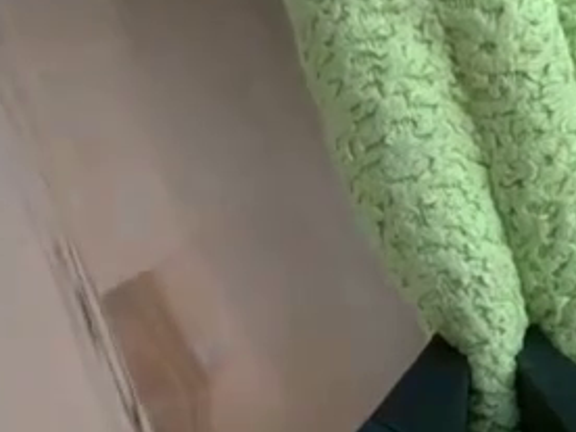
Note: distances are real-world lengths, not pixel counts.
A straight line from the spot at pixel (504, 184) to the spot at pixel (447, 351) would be 2.6 centimeters long.
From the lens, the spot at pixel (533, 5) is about 9.6 centimeters away.
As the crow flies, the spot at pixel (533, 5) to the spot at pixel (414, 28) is 1.8 centimeters.
